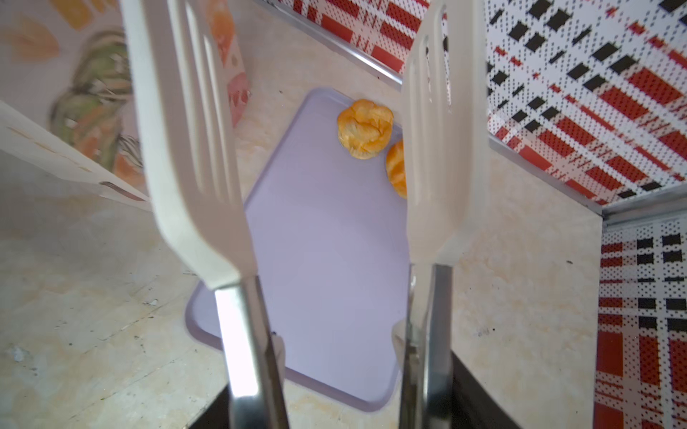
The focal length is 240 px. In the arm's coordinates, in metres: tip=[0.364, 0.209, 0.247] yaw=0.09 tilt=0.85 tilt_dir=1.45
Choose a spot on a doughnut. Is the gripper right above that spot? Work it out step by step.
Doughnut: pixel (396, 166)
Where the gripper would land: (304, 318)
Gap right in the image ≈ 0.125 m
Gap up in the image ≈ 0.199 m
Image right, in the arm's axes = (cos(yaw), sin(yaw)) = (cos(0.09), sin(0.09)) = (0.996, 0.090)
Image up, in the arm's axes = (-sin(yaw), cos(yaw)) = (-0.090, 0.996)
Move = gap right × image right + gap up × image up = 0.125 × (0.996, 0.090) + 0.199 × (-0.090, 0.996) = (0.107, 0.209) m
New position = tip + move = (0.364, 0.209) + (0.107, 0.209) = (0.471, 0.418) m
Length of the move = √(0.107² + 0.209²) = 0.235 m
Lined up (within 0.02 m)? 0.235 ≥ 0.02, so no
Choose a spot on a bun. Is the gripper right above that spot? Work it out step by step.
Bun: pixel (366, 128)
Where the gripper would land: (304, 318)
Gap right in the image ≈ 0.072 m
Gap up in the image ≈ 0.239 m
Image right, in the arm's axes = (cos(yaw), sin(yaw)) = (cos(0.09), sin(0.09)) = (0.996, 0.090)
Image up, in the arm's axes = (-sin(yaw), cos(yaw)) = (-0.090, 0.996)
Move = gap right × image right + gap up × image up = 0.072 × (0.996, 0.090) + 0.239 × (-0.090, 0.996) = (0.050, 0.245) m
New position = tip + move = (0.364, 0.209) + (0.050, 0.245) = (0.414, 0.454) m
Length of the move = √(0.050² + 0.245²) = 0.250 m
Lined up (within 0.02 m)? 0.250 ≥ 0.02, so no
